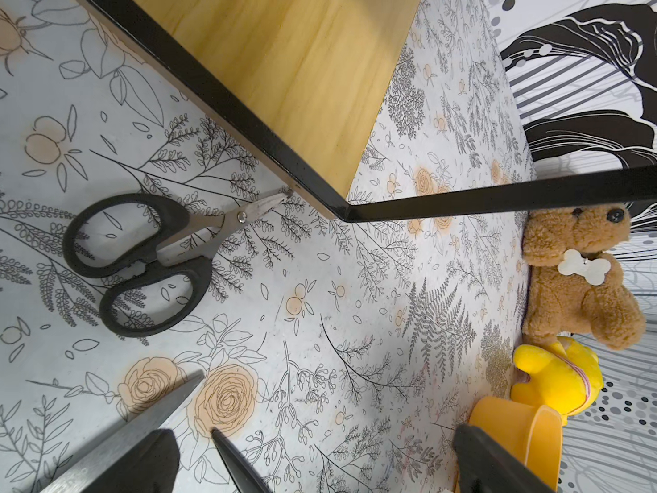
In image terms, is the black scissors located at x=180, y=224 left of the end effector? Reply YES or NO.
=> YES
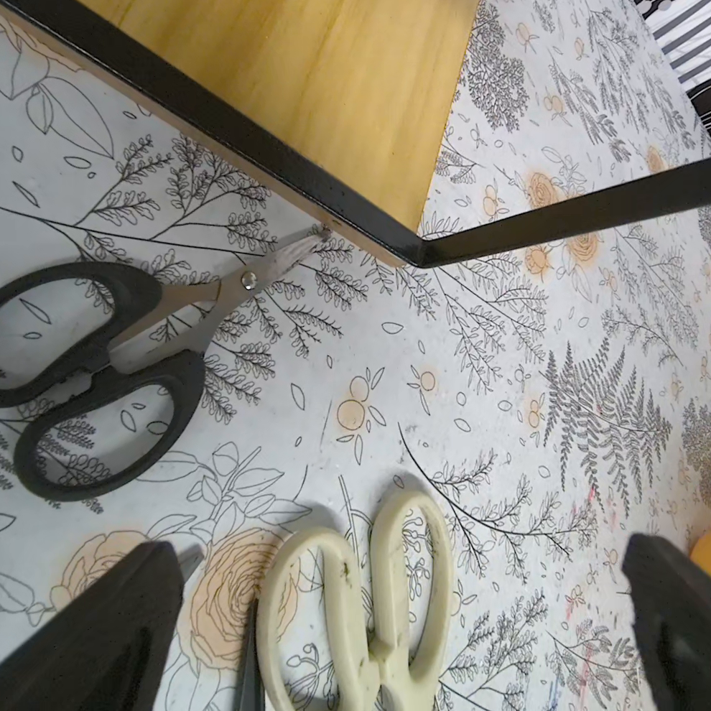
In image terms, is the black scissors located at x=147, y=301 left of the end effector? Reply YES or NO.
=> YES
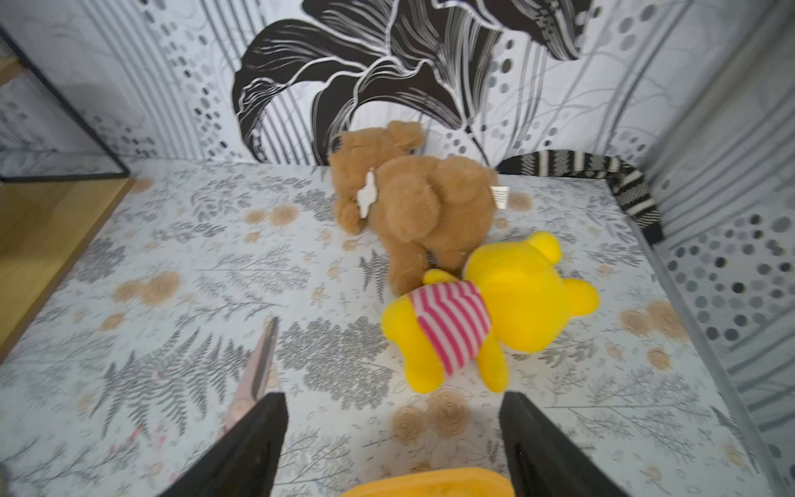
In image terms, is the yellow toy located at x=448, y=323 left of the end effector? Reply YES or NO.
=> NO
